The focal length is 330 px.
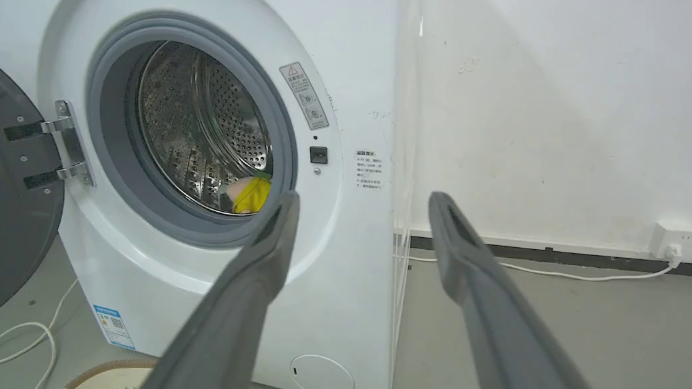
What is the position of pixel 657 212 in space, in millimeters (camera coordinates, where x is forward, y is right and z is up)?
(801, 803, -47)

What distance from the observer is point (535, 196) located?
864mm

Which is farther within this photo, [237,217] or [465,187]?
[465,187]

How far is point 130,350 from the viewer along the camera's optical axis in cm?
73.1

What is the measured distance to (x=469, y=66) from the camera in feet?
2.543

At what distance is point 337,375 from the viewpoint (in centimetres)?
55.4

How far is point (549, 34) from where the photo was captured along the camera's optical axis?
702mm

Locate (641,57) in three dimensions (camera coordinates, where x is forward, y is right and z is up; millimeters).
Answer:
(673, 656, 304)

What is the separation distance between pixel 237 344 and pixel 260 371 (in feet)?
2.039

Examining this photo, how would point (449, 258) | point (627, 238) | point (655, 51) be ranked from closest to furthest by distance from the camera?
point (449, 258) < point (655, 51) < point (627, 238)

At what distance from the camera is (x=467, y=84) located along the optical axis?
0.794 m

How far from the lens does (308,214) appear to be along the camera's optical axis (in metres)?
0.454

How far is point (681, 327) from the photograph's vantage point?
0.700 meters

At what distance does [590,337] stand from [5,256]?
1090 millimetres

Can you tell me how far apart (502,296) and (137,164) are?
62.7 centimetres

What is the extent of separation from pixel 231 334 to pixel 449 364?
0.728m

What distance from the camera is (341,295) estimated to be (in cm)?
47.3

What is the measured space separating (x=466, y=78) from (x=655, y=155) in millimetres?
497

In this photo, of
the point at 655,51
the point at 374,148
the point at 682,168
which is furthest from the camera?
the point at 682,168

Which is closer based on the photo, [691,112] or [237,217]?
[237,217]

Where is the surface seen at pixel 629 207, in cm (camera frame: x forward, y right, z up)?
(81.3, 73.6, -3.4)

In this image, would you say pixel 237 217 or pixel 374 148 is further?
pixel 237 217

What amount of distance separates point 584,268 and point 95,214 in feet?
3.793
